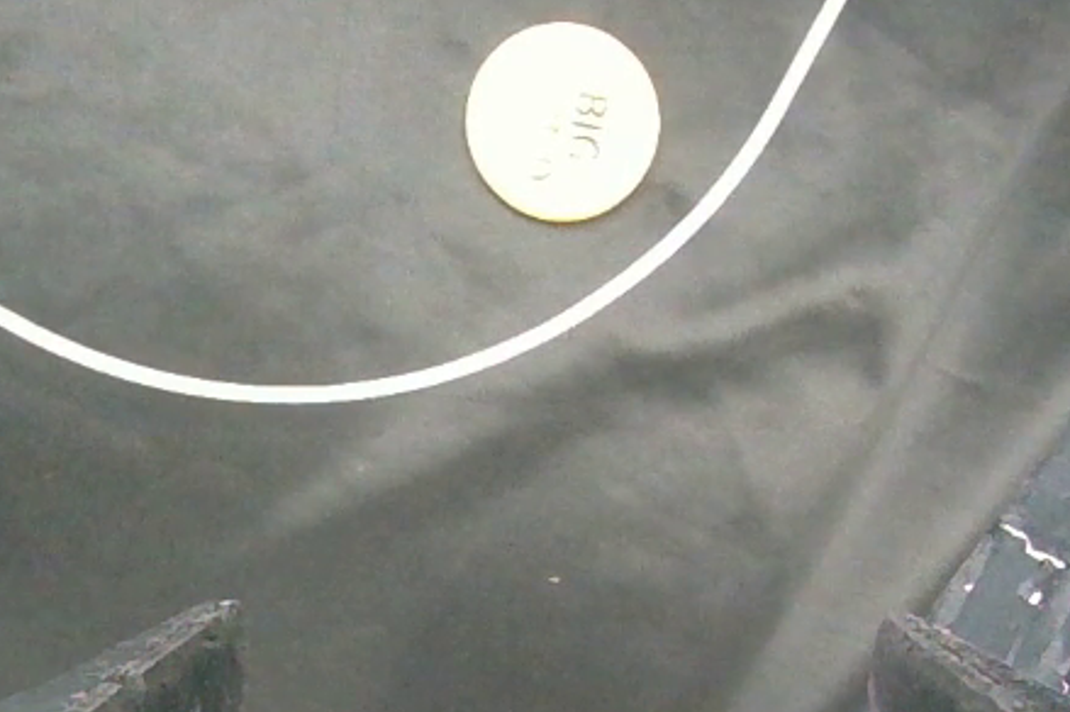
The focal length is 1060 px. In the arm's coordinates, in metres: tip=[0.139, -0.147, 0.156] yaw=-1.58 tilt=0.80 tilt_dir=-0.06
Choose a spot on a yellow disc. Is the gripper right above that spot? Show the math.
Yellow disc: at (564, 110)
Where the gripper would land: (532, 528)
Offset right in the picture ~ 0.008 m
Offset up in the picture ~ 0.111 m
Picture right, in the arm's axes = (cos(yaw), sin(yaw)) = (cos(-1.58), sin(-1.58)) = (-0.009, -1.000)
Picture up, in the arm's axes = (-sin(yaw), cos(yaw)) = (1.000, -0.009)
Move = offset right * picture right + offset up * picture up = 0.008 * (-0.009, -1.000) + 0.111 * (1.000, -0.009) = (0.111, -0.009) m
Goal = tip + move = (0.139, -0.147) + (0.111, -0.009) = (0.250, -0.156) m
Distance to move = sqrt(0.111**2 + (-0.009)**2) = 0.111 m
Lined up (within 0.02 m)? 0.111 >= 0.02, so no
